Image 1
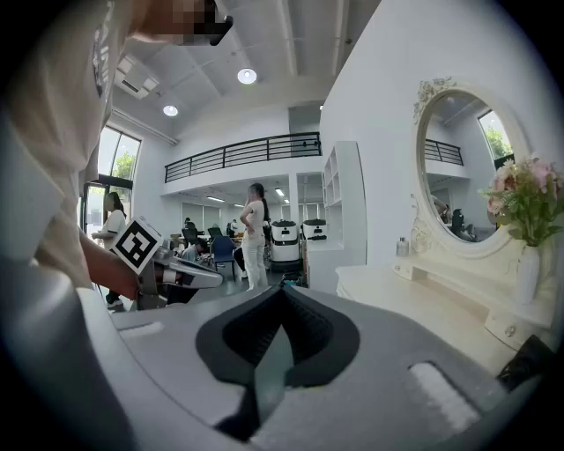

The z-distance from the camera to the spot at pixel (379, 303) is 1.2 feet.
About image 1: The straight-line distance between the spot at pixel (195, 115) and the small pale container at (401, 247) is 20.9 feet.
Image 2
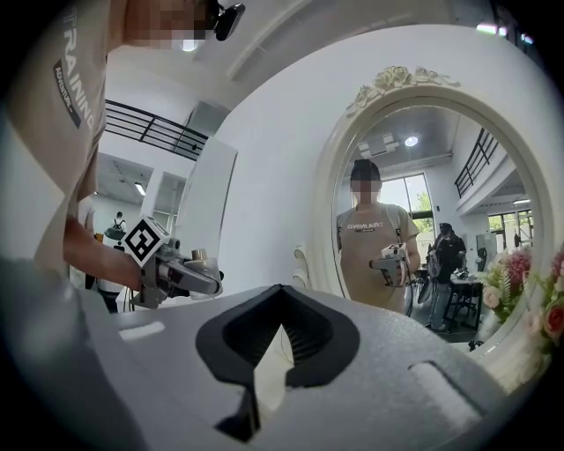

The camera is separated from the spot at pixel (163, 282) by 0.6 feet.
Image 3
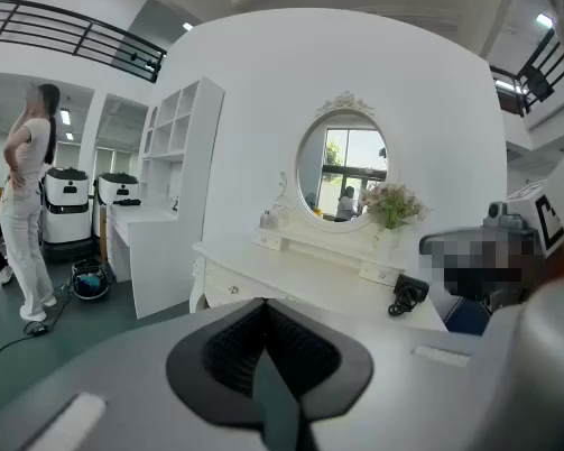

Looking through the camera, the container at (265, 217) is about 2.9 feet away.
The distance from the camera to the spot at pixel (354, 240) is 2.6 feet.
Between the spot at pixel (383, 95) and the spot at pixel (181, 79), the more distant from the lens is the spot at pixel (181, 79).
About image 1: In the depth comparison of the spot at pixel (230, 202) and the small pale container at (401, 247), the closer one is the small pale container at (401, 247).
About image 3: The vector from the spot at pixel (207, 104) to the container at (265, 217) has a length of 3.4 feet.
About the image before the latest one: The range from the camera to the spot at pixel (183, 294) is 0.7 feet.
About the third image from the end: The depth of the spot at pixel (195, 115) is 12.0 feet.
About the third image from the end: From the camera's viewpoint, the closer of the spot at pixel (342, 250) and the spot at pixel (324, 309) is the spot at pixel (324, 309).
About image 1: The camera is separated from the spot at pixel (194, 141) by 12.9 feet.
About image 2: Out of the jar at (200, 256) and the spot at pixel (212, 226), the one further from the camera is the spot at pixel (212, 226).
